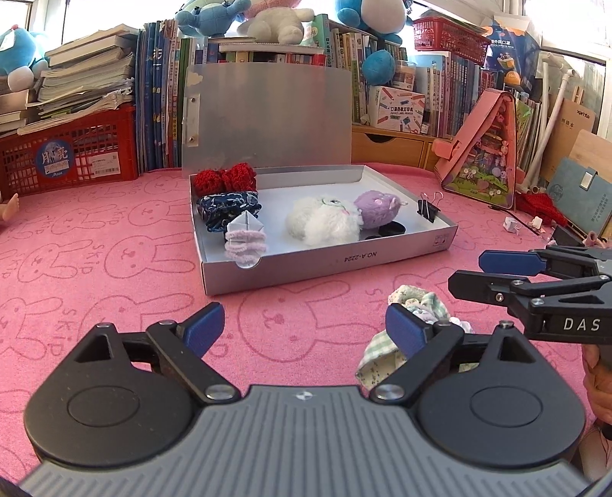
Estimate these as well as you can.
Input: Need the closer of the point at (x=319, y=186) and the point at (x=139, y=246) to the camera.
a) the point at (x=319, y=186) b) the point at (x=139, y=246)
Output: b)
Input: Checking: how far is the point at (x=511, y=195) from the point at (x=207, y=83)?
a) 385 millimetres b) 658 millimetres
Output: b)
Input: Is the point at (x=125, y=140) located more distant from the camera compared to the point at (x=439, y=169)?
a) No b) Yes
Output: a)
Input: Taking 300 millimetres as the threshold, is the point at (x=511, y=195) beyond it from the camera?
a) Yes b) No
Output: a)
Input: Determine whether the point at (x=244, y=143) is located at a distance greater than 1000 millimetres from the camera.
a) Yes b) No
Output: b)
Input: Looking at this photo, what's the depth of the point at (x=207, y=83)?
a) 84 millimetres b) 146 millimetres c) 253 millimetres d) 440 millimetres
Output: d)
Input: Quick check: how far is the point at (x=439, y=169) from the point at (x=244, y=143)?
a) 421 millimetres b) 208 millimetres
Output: a)
